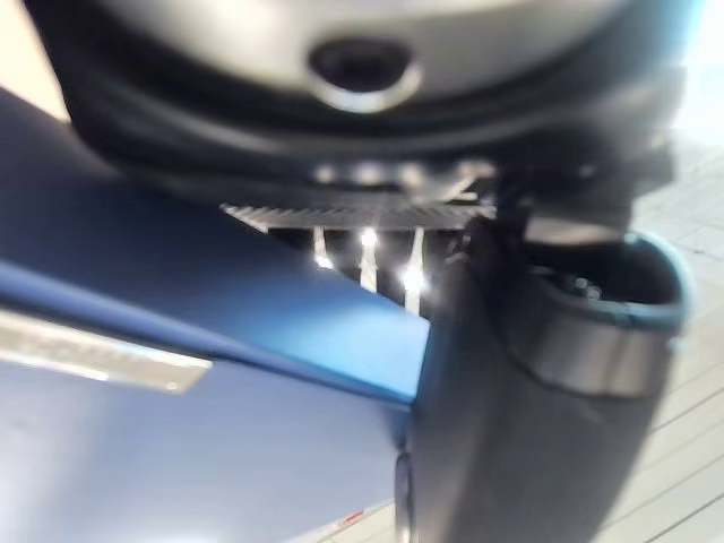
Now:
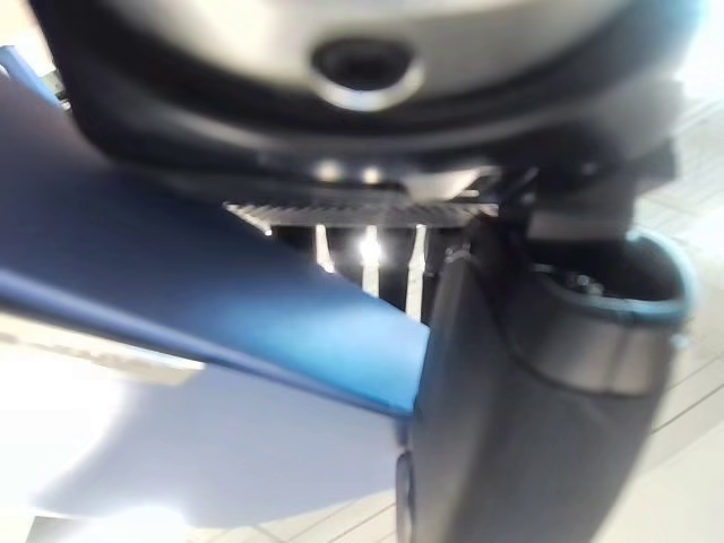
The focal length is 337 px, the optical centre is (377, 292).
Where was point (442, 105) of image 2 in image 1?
on the gripper
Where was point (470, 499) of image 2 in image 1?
on the gripper
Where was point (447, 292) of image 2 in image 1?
on the gripper
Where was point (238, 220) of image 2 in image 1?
on the gripper
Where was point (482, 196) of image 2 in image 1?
on the gripper
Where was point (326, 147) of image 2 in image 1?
on the gripper
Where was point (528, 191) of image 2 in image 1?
on the gripper
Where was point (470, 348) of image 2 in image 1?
on the gripper
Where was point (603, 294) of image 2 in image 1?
on the gripper
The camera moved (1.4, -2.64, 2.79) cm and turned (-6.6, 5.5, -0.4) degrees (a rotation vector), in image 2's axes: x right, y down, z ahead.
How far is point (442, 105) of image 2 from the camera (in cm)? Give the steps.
Match in image 1: it moves with the camera, so can't triangulate
Depth by eye ≈ 4.6 cm
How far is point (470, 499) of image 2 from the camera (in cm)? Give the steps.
Match in image 1: it moves with the camera, so can't triangulate
Depth by eye ≈ 6.6 cm
